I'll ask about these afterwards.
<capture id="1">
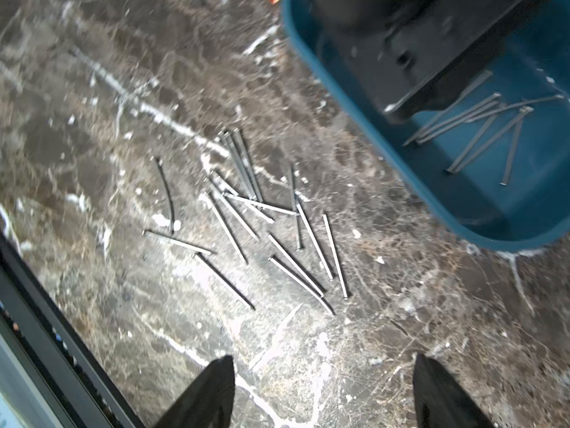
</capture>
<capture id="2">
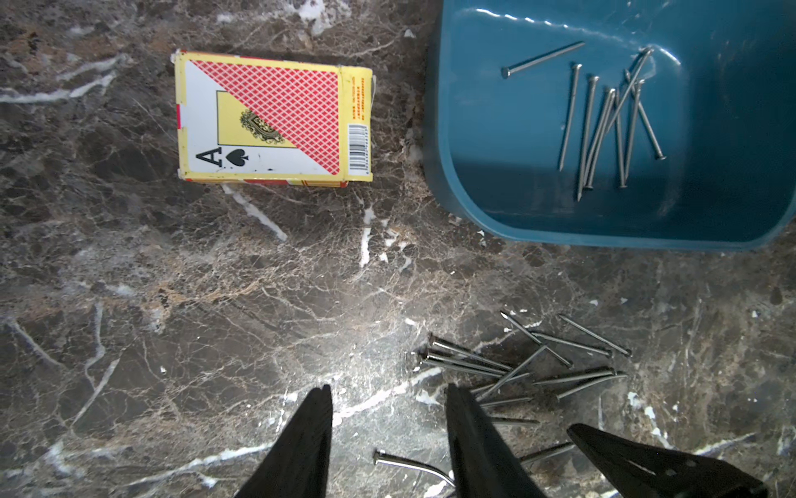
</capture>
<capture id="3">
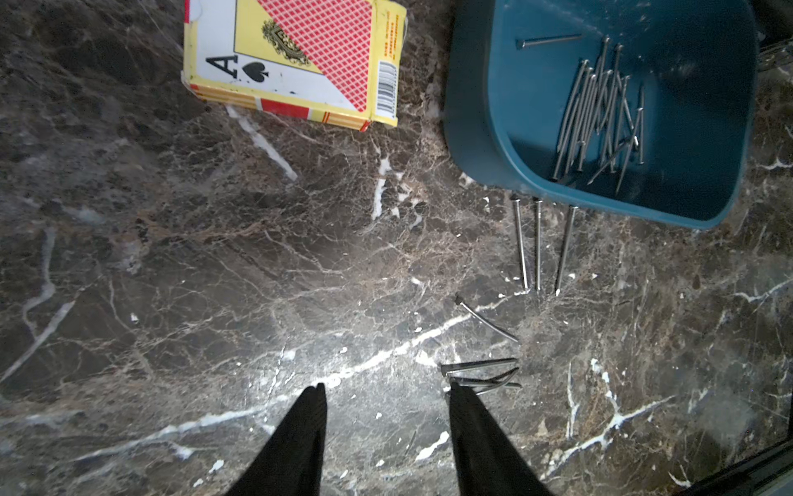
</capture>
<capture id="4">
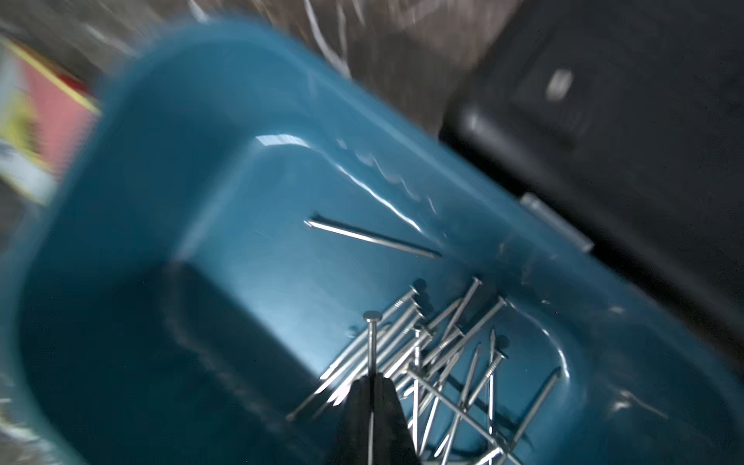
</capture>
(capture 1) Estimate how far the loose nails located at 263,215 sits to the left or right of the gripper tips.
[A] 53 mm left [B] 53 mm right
A
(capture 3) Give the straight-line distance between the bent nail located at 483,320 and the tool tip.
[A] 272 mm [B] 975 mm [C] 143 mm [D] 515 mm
C
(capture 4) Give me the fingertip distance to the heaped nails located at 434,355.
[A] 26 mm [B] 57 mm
B
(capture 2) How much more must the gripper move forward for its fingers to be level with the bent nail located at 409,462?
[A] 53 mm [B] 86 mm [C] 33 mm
A
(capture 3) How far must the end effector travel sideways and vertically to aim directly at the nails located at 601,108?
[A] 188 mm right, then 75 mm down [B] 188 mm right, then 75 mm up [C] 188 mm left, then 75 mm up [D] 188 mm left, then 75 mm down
B
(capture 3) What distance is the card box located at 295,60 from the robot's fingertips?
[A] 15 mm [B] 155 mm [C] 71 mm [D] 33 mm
B
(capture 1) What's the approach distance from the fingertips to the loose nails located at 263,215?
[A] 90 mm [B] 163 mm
B
